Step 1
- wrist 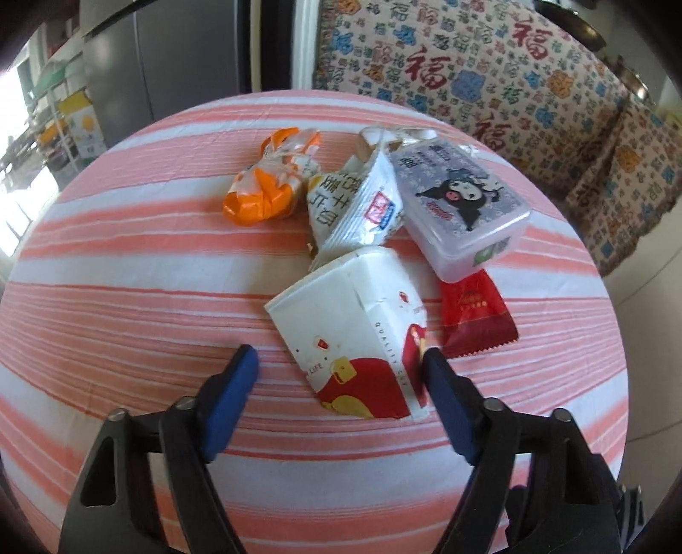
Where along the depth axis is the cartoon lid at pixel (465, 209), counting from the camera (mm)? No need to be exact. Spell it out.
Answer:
One hundred eight millimetres
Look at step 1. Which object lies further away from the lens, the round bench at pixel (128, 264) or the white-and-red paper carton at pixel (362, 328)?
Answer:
The round bench
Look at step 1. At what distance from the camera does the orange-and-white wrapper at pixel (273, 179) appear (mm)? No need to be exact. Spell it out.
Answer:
One hundred thirty-three millimetres
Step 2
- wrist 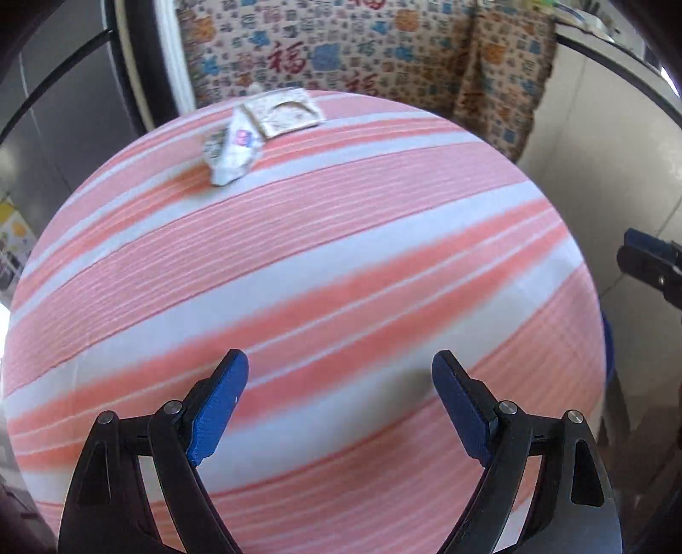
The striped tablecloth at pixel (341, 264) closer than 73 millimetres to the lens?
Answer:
No
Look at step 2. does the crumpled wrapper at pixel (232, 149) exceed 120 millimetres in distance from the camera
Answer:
Yes
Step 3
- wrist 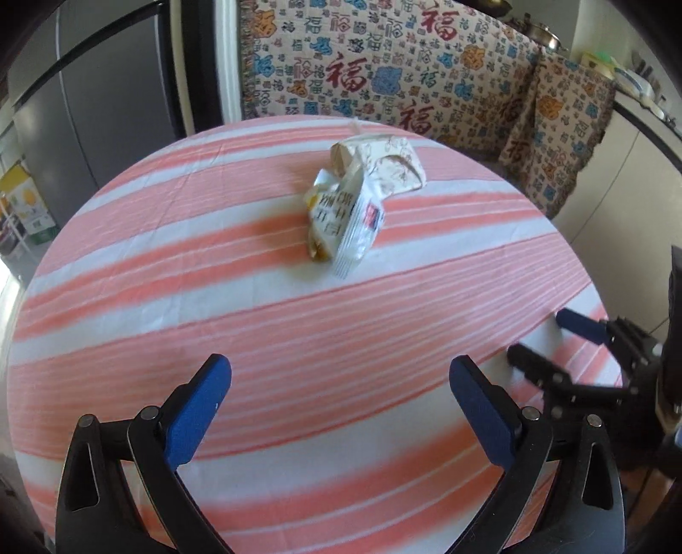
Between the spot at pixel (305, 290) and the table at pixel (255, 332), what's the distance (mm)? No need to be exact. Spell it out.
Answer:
Forty-two millimetres
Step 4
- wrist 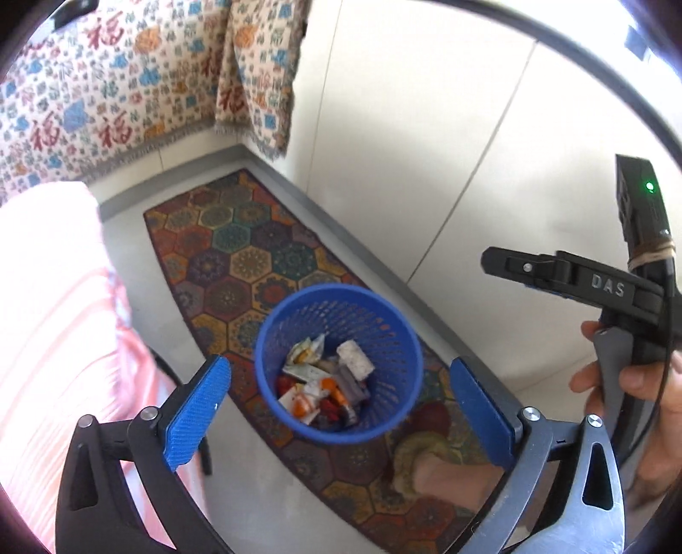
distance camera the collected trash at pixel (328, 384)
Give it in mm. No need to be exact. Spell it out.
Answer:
Four hundred seventy-seven millimetres
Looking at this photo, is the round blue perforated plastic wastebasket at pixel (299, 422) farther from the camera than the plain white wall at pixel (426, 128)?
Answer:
No
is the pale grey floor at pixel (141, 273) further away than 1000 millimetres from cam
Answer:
No
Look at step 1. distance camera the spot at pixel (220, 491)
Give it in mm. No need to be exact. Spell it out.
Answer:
Seventy-seven millimetres
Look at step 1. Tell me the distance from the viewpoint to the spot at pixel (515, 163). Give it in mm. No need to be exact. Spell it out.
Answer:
Six hundred thirty-three millimetres
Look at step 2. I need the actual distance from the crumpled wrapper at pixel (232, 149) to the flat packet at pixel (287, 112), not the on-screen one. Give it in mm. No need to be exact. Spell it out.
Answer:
One hundred seven millimetres
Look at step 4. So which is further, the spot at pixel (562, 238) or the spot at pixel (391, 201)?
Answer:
The spot at pixel (391, 201)
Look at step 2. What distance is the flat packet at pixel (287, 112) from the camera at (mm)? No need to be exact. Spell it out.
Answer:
Two hundred thirty-five millimetres
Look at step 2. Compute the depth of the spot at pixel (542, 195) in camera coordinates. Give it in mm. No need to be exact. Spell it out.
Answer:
Two hundred three millimetres
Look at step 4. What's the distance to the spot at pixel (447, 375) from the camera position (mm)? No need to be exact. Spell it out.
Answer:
Five hundred ninety-seven millimetres
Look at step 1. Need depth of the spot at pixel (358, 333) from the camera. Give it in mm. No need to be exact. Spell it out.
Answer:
One hundred one millimetres
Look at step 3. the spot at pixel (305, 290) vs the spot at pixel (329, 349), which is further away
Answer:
The spot at pixel (305, 290)
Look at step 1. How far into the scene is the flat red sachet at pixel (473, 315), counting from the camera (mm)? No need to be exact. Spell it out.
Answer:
One hundred eighteen millimetres
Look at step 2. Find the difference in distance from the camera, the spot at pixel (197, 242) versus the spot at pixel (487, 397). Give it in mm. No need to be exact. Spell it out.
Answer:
Eighty-six millimetres
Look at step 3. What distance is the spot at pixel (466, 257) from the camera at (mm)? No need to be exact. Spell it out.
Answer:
Two hundred millimetres
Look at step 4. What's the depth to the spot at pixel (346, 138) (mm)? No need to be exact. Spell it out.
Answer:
Five hundred thirty-five millimetres
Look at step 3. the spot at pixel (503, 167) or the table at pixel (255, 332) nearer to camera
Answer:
The table at pixel (255, 332)
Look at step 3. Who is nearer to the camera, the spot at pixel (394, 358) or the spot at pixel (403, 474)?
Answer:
The spot at pixel (403, 474)
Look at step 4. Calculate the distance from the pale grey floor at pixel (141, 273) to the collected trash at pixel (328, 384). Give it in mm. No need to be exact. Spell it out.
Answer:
Six hundred fifty-two millimetres
